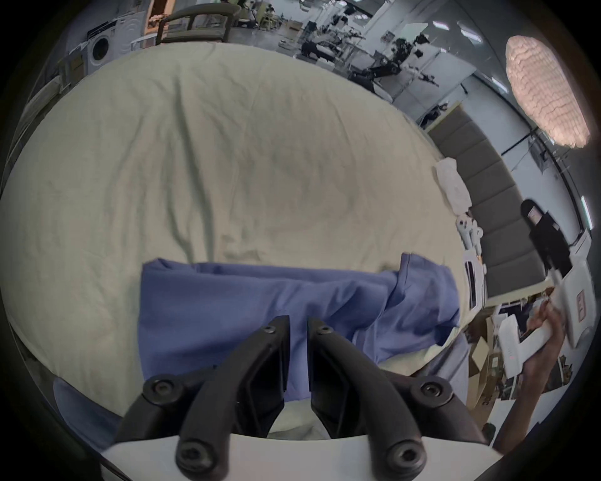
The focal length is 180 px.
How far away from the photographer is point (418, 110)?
1.88m

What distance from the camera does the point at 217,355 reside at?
4.61 inches

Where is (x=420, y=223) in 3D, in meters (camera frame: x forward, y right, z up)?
(0.341, 0.269, 0.039)

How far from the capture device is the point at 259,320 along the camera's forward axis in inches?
5.29

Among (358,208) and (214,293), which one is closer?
(214,293)

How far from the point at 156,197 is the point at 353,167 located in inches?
12.16

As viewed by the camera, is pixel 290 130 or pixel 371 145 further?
pixel 371 145

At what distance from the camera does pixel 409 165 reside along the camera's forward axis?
0.44 m

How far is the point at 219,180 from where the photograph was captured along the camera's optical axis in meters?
0.18

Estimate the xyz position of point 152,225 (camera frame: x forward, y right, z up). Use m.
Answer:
(0.137, -0.149, 0.015)

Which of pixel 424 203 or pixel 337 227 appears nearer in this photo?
pixel 337 227

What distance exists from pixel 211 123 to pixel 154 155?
0.10 metres

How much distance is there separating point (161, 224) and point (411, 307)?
0.936ft

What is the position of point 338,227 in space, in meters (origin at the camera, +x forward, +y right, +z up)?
(0.232, 0.051, 0.017)

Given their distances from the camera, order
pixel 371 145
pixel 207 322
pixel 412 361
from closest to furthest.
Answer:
1. pixel 207 322
2. pixel 412 361
3. pixel 371 145

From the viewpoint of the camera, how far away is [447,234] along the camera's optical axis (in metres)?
0.41

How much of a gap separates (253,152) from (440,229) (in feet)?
1.61

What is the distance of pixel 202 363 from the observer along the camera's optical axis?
10.9 cm

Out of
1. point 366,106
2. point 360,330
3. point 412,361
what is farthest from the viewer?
point 366,106

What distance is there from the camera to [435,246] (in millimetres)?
343

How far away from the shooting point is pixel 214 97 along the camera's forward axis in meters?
0.23

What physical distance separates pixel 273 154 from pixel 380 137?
38.0cm

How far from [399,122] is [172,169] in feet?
2.99
